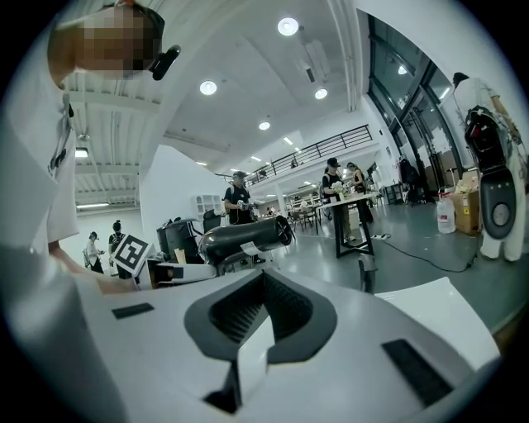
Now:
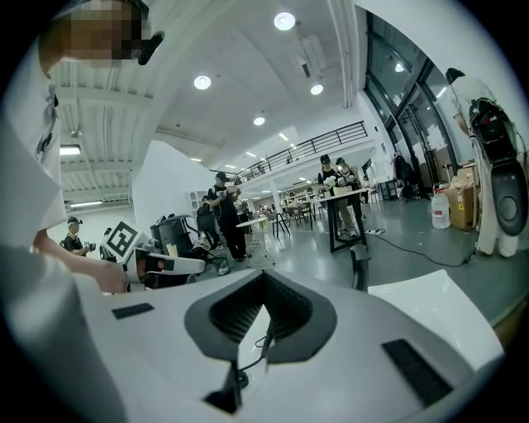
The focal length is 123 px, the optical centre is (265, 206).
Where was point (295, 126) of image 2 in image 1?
[300, 131]
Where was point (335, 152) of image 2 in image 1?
[340, 156]
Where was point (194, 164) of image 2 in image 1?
[200, 168]
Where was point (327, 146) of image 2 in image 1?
[332, 150]
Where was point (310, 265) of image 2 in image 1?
[315, 270]
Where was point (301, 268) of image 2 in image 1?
[305, 272]
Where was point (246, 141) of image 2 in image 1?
[251, 146]
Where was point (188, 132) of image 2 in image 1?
[194, 137]
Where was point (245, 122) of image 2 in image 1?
[251, 127]
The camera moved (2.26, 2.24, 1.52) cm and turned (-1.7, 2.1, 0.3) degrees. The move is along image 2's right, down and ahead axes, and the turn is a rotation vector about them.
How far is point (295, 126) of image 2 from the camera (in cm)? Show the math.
Match in image 1: (300, 131)
Lens distortion: too large to triangulate
Depth: about 618.3 cm
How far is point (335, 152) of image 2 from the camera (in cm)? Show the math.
Match in image 1: (340, 156)
Lens distortion: too large to triangulate
Depth: about 497.9 cm
